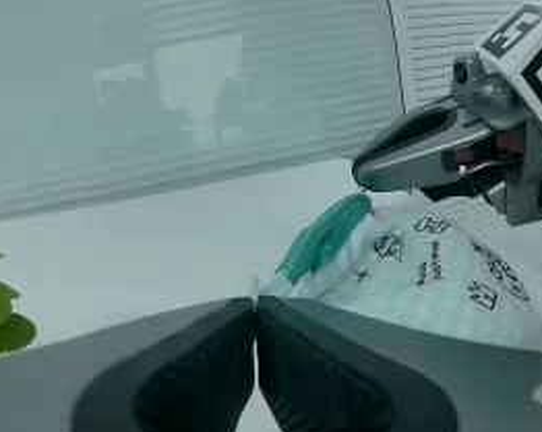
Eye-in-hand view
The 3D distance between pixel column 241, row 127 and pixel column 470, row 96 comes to 43.2 centimeters.
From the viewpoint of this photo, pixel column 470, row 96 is 20.9 centimeters away.
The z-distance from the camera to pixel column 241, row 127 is 57.4 centimeters.
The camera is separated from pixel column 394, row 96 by 58.7 centimeters.
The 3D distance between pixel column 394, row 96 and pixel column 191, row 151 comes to 42.9 centimeters.
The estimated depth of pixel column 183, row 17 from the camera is 47.8 centimeters.
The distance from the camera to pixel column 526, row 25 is 15.5 centimeters.
